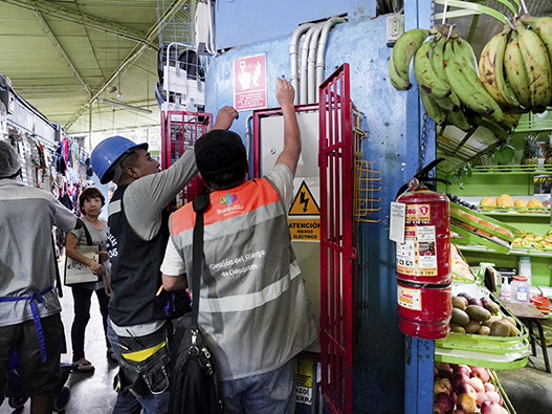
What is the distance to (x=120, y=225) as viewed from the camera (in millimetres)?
1671

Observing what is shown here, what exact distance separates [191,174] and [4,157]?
1.26 meters

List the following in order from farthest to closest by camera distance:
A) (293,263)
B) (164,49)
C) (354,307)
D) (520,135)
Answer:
(520,135), (164,49), (354,307), (293,263)

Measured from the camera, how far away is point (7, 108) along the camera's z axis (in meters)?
4.32

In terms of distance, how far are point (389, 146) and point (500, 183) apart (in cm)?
410

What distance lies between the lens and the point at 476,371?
2.38m

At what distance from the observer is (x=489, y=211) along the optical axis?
15.4 feet

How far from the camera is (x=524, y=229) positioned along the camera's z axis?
498 centimetres

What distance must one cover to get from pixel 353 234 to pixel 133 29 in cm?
800

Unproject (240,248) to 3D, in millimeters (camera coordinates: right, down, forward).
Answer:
(-149, 173, 1375)

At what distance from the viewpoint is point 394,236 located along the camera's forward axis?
1.43m

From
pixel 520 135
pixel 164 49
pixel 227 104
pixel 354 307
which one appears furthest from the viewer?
pixel 520 135

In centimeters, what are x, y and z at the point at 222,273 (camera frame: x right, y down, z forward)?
(-22, 27, 137)

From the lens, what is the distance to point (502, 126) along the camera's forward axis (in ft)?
5.09

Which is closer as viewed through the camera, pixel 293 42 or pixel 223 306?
pixel 223 306

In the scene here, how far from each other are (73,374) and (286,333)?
283cm

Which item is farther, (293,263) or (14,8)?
(14,8)

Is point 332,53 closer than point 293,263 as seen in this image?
No

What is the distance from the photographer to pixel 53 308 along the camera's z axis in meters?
2.03

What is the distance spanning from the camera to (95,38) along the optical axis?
25.0 ft

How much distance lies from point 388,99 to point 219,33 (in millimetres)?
1337

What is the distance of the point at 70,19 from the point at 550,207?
8.46 metres

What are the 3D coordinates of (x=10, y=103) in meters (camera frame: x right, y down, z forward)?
(-3.66, -1.43, 4.47)
